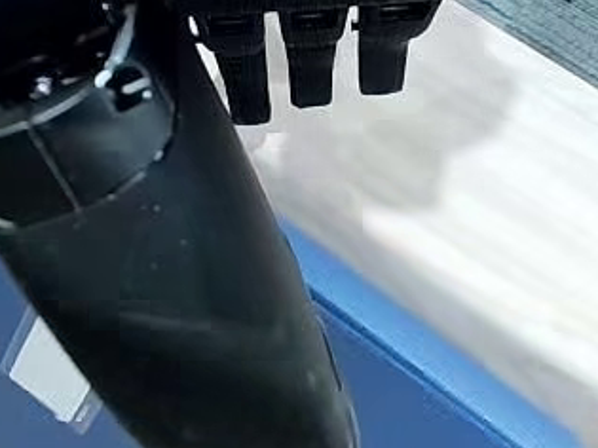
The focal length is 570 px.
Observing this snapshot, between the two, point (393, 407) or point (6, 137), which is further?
point (393, 407)

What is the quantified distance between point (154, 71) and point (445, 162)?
0.739ft

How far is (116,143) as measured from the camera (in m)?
0.059

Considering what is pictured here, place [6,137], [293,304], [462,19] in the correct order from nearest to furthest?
[6,137] < [293,304] < [462,19]

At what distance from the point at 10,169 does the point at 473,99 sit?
0.232m

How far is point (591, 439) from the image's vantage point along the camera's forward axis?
0.989ft

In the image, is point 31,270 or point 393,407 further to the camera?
point 393,407

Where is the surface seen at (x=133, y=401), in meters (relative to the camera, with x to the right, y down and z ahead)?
(-0.022, 0.024, 0.078)

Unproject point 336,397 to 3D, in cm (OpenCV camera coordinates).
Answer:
(0.6, 2.8, 9.8)

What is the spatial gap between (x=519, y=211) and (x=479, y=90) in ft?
0.190

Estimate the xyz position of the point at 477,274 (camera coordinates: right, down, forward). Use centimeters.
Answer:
(8.3, 2.3, 28.5)

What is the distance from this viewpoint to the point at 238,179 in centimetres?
7.5

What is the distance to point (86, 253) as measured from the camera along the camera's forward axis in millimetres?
64

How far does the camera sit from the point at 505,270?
281 millimetres

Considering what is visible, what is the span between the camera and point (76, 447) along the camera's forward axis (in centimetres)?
32.2

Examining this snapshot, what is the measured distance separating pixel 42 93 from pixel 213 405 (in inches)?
1.86

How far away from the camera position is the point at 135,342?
7.2 centimetres

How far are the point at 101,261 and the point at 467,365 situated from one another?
0.253m

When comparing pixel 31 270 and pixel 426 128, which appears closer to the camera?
pixel 31 270

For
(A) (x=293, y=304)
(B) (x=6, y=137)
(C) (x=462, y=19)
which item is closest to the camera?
(B) (x=6, y=137)

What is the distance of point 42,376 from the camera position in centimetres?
31.1

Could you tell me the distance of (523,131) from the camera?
0.848 feet

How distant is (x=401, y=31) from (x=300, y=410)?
0.078 m
